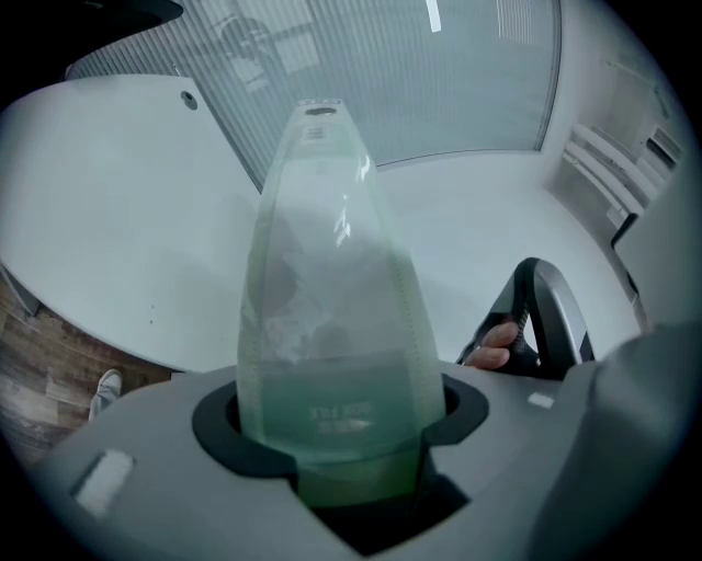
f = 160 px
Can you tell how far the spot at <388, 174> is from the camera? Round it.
63 cm
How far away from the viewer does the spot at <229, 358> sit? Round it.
24 cm
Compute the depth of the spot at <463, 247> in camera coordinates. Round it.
67 cm
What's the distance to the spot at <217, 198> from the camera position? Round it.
33 cm
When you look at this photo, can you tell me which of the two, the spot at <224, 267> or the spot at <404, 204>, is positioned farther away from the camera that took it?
the spot at <404, 204>
